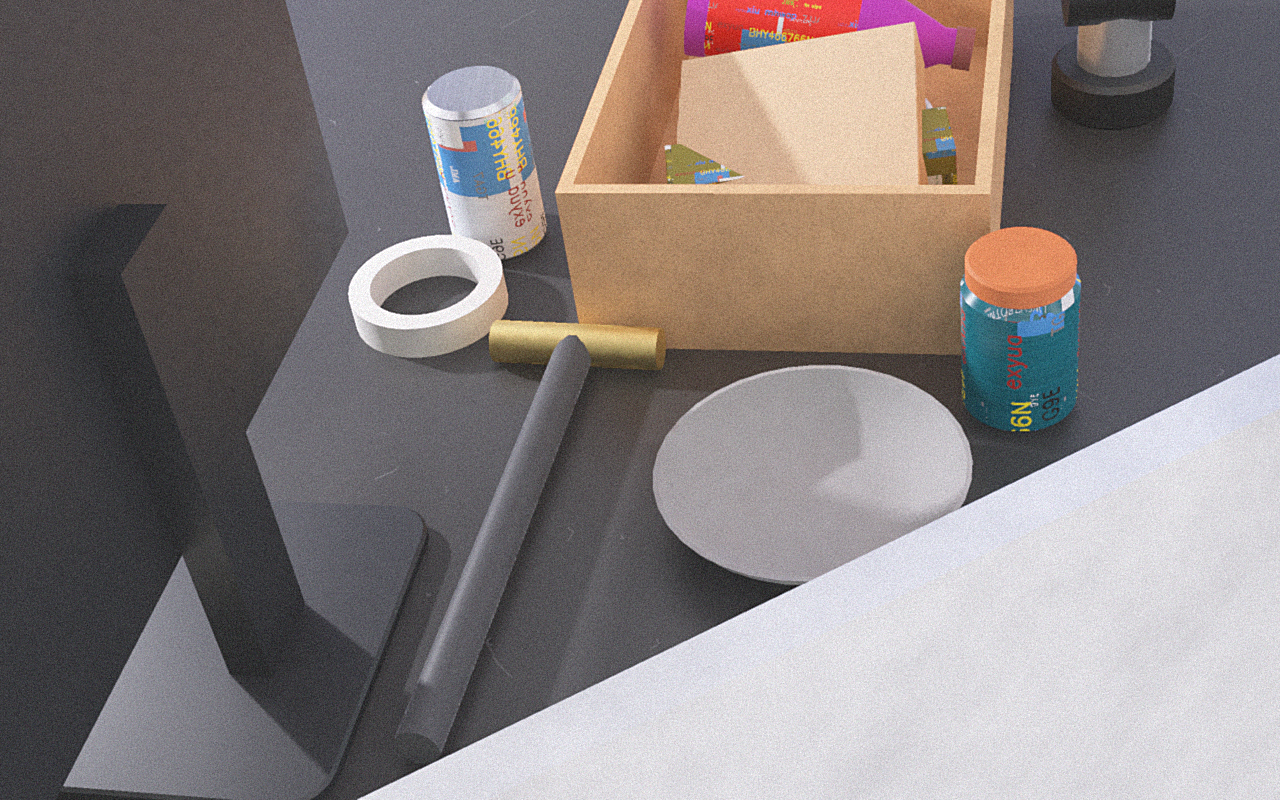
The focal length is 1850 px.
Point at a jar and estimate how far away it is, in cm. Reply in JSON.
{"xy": [1020, 329], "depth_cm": 102.7}
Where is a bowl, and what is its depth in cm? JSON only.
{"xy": [809, 470], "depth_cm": 107.5}
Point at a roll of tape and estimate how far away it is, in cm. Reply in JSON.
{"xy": [439, 324], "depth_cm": 119.5}
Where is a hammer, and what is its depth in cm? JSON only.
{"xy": [513, 505], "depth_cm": 105.3}
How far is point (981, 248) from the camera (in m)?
1.05
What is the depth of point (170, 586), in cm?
105.8
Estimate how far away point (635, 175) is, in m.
1.29
